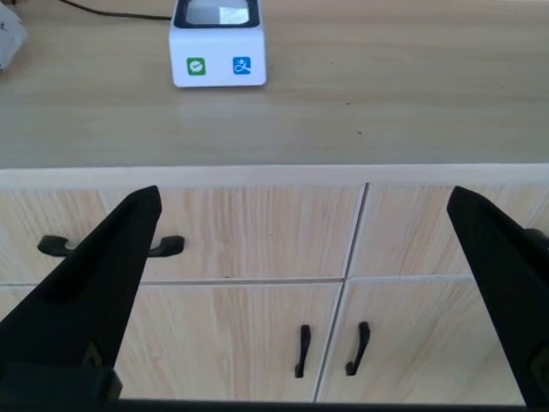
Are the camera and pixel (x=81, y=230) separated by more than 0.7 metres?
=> nope
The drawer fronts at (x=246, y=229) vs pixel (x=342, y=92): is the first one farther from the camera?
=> nope
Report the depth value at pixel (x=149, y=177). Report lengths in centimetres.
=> roughly 29.4 centimetres
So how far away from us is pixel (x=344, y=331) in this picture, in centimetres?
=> roughly 46.1 centimetres
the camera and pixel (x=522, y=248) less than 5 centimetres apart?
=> nope
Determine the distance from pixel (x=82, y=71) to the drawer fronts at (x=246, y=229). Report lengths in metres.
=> roughly 0.264 metres
